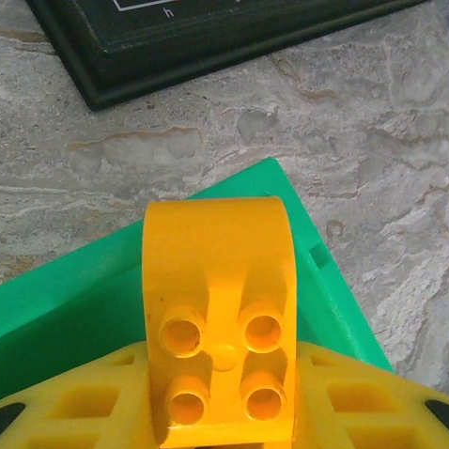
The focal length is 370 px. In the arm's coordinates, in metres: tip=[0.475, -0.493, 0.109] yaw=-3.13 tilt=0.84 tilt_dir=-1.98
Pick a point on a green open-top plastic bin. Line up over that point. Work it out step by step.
Green open-top plastic bin: pixel (23, 328)
Going straight down, the gripper lands at: (221, 364)
Offset right in the picture ≈ -0.047 m
Offset up in the picture ≈ 0.009 m
Picture right, in the arm's axes = (cos(yaw), sin(yaw)) = (cos(-3.13), sin(-3.13)) = (-1.000, -0.012)
Picture up, in the arm's axes = (-sin(yaw), cos(yaw)) = (0.012, -1.000)
Move = offset right * picture right + offset up * picture up = -0.047 * (-1.000, -0.012) + 0.009 * (0.012, -1.000) = (0.047, -0.008) m
Target = tip + move = (0.475, -0.493) + (0.047, -0.008) = (0.522, -0.501) m
Length of the move = sqrt(0.047^2 + (-0.008)^2) = 0.048 m
Lined up already (within 0.02 m)? 0.048 >= 0.02, so no
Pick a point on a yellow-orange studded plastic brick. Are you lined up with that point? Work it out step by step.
Yellow-orange studded plastic brick: pixel (218, 282)
Going straight down, the gripper lands at: (221, 364)
Offset right in the picture ≈ -0.011 m
Offset up in the picture ≈ 0.018 m
Picture right, in the arm's axes = (cos(yaw), sin(yaw)) = (cos(-3.13), sin(-3.13)) = (-1.000, -0.012)
Picture up, in the arm's axes = (-sin(yaw), cos(yaw)) = (0.012, -1.000)
Move = offset right * picture right + offset up * picture up = -0.011 * (-1.000, -0.012) + 0.018 * (0.012, -1.000) = (0.011, -0.018) m
Target = tip + move = (0.475, -0.493) + (0.011, -0.018) = (0.486, -0.511) m
Length of the move = sqrt(0.011^2 + (-0.018)^2) = 0.021 m
Lined up (within 0.02 m)? 0.021 >= 0.02, so no
